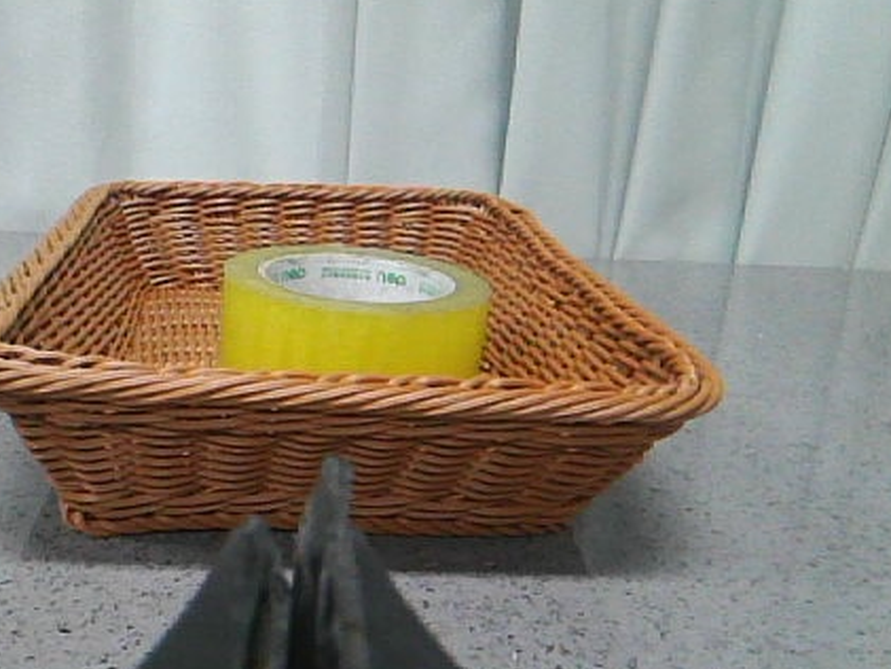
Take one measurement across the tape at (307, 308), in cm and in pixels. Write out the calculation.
Physical size ~ 10.3 cm
Opposite edges: (223, 305), (485, 316)
Apparent size = sqrt((485 - 223)**2 + (316 - 305)**2) = 262 px
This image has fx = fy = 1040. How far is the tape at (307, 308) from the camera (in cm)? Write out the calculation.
Distance from the camera = focal length * physical size / apparent size = 1040 * 10.3 / 262 = 40.9 cm
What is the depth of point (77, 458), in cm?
32.0
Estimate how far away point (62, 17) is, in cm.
73.1
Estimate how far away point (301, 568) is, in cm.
11.2
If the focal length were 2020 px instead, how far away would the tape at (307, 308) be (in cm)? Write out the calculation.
Distance from the camera = focal length * physical size / apparent size = 2020 * 10.3 / 262 = 79.4 cm
